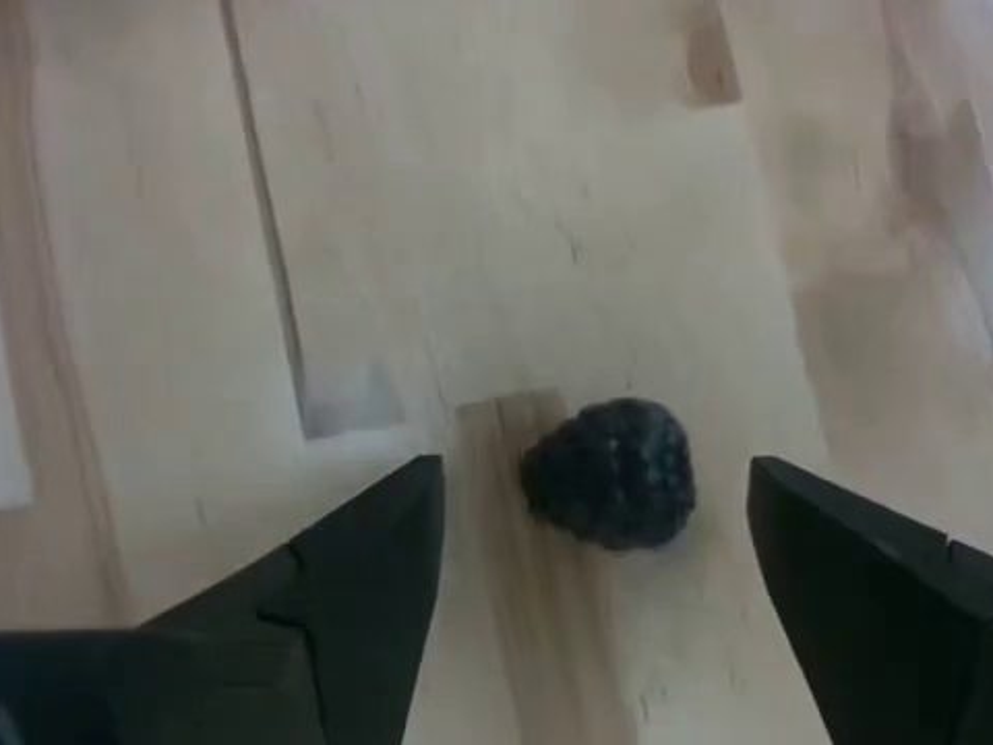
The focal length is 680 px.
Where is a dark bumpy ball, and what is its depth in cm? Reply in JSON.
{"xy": [607, 472], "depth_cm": 10.6}
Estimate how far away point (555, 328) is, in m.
0.116
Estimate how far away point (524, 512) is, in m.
0.114
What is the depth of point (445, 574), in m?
0.112
